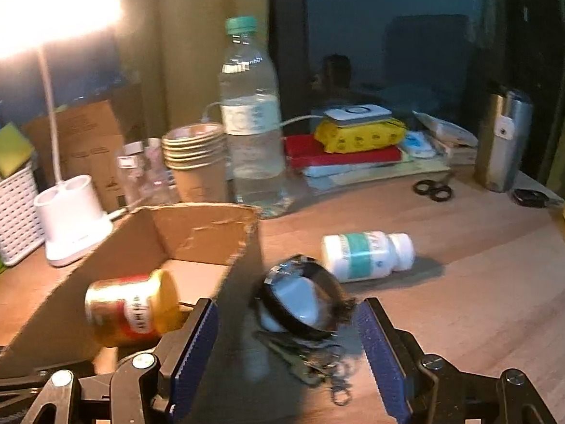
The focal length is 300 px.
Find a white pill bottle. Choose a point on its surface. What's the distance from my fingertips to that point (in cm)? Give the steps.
Where the fingertips would meet: pixel (289, 307), depth ≈ 12.9 cm
White pill bottle: pixel (366, 255), depth ≈ 24.0 cm
Ahead = object depth - fingertip depth = 24.0 - 12.9 = 11.1 cm
Right of the fingertips ≈ 6.4 cm
Down from the fingertips ≈ -1.1 cm
Distance = sqrt(ahead^2 + right^2 + down^2) = sqrt(11.1^2 + 6.4^2 + (-1.1)^2) = 12.9 cm
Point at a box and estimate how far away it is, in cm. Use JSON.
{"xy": [195, 238], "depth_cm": 27.8}
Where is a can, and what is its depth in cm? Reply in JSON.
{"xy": [132, 307], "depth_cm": 17.8}
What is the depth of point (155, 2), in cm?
34.3
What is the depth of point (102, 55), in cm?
34.7
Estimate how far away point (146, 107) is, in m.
0.434
